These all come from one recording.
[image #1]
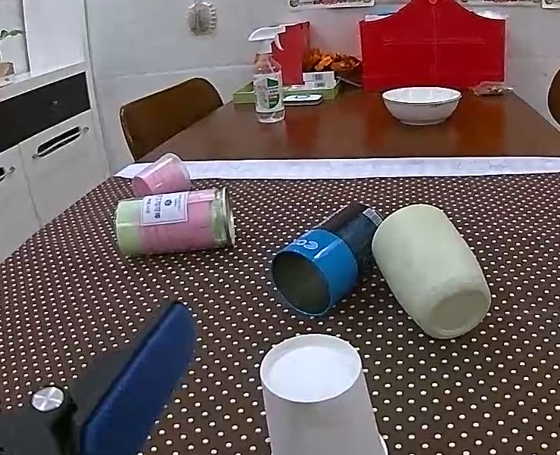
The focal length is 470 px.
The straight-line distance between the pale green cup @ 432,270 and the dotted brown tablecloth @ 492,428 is 12.9cm.
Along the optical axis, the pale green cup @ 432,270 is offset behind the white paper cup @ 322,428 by 11.7cm.
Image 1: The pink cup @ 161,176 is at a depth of 65.4cm.
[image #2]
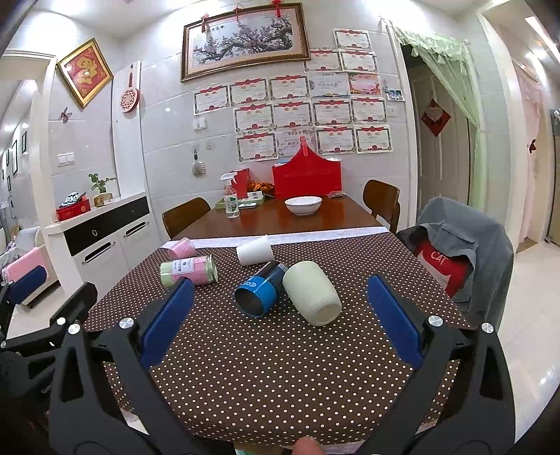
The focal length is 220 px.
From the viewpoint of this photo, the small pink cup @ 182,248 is 58.9cm away.
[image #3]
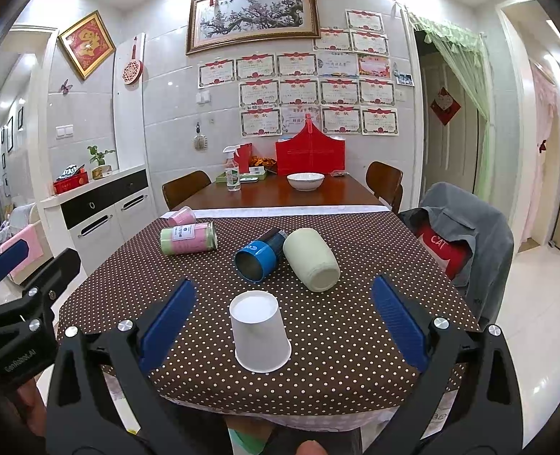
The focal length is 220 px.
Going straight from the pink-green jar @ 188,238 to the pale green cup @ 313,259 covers 28.9cm.
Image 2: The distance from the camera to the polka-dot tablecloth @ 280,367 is 25.3cm.
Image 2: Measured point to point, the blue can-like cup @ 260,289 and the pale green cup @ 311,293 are 9.0cm apart.
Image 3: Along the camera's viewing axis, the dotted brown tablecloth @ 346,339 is 26.5cm out.
